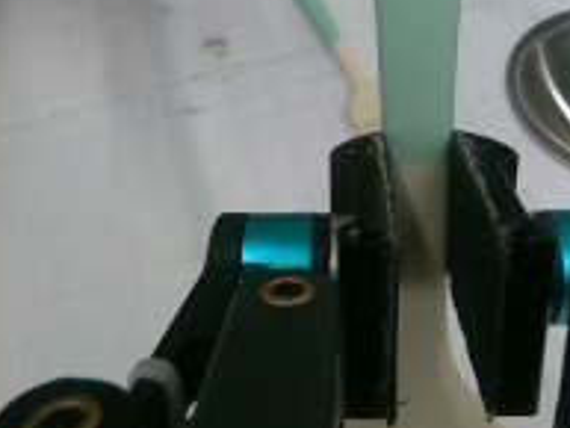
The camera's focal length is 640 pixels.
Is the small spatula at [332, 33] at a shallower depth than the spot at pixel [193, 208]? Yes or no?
no
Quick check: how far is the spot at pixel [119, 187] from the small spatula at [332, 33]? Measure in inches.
~6.3 inches
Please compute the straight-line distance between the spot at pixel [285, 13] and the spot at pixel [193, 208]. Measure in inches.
~6.2 inches
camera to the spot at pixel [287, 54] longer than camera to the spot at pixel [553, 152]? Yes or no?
yes
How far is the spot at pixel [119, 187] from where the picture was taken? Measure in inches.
~14.1 inches
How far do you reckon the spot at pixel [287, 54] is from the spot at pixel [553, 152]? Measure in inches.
~6.7 inches
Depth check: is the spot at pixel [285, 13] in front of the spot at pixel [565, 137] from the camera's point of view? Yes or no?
no
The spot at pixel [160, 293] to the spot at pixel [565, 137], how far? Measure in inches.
~8.9 inches
